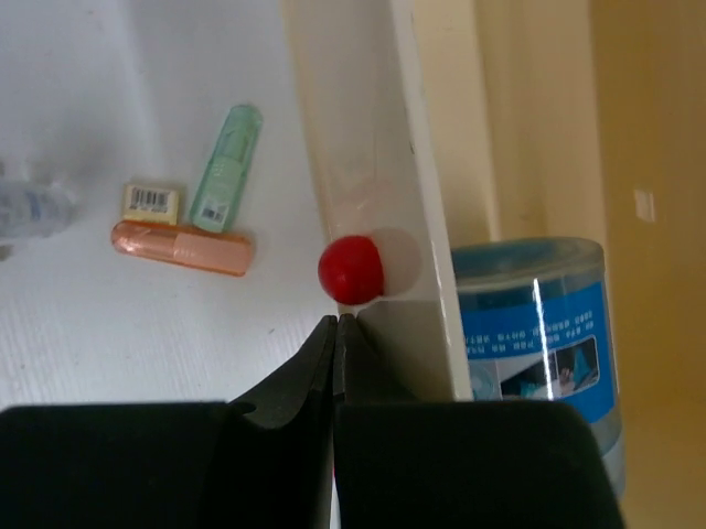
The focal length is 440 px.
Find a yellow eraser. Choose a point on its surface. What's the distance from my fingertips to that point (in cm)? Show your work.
Where the fingertips would meet: at (339, 324), depth ≈ 14.9 cm
Yellow eraser: at (148, 203), depth ≈ 26.6 cm
Ahead = object depth - fingertip depth = 26.6 - 14.9 = 11.7 cm
Right of the fingertips ≈ -12.2 cm
Down from the fingertips ≈ -5.9 cm
Total distance = √(ahead² + right² + down²) = √(11.7² + (-12.2)² + (-5.9)²) = 17.9 cm
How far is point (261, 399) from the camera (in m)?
0.08
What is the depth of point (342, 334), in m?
0.12
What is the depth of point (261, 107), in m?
0.29
